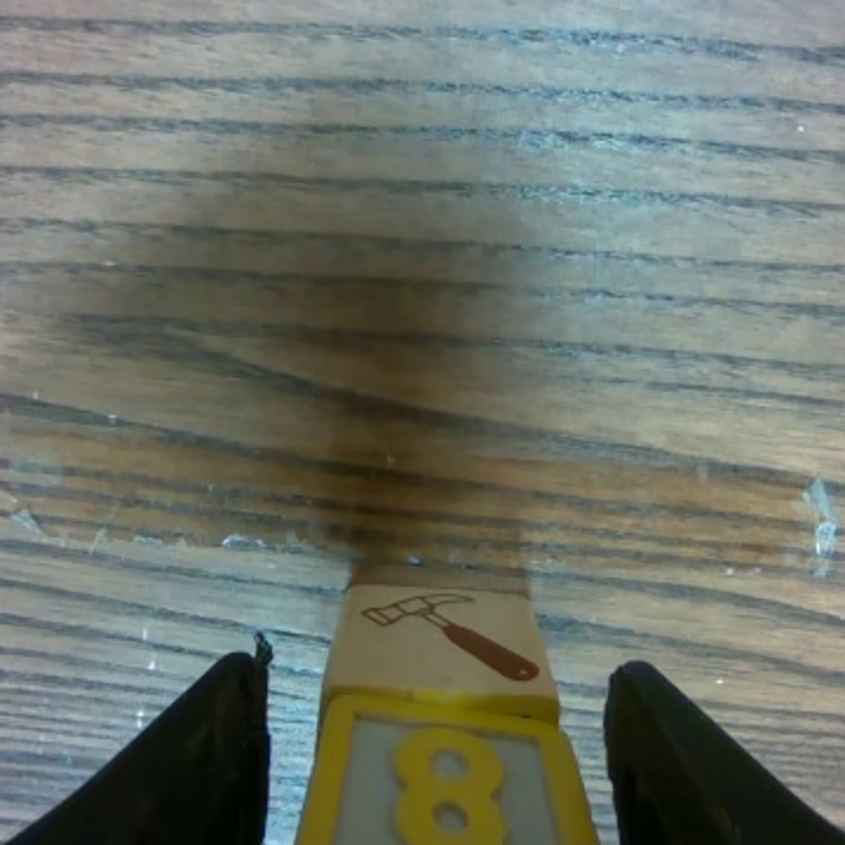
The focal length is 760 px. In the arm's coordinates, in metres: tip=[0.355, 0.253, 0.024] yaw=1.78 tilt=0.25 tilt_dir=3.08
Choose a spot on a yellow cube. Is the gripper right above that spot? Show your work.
Yellow cube: at (435, 775)
Where the gripper would land: (455, 699)
Error right in the image ~ -0.003 m
Error up in the image ~ 0.003 m
Image right, in the arm's axes = (cos(yaw), sin(yaw)) = (cos(1.78), sin(1.78)) = (-0.208, 0.978)
Image up, in the arm's axes = (-sin(yaw), cos(yaw)) = (-0.978, -0.208)
Move = error right * image right + error up * image up = -0.003 * (-0.208, 0.978) + 0.003 * (-0.978, -0.208) = (-0.002, -0.004) m
New position = tip + move = (0.355, 0.253) + (-0.002, -0.004) = (0.353, 0.249) m
Distance to move = sqrt((-0.002)**2 + (-0.004)**2) = 0.004 m
Lined up (within 0.02 m)? 0.004 < 0.02, so yes
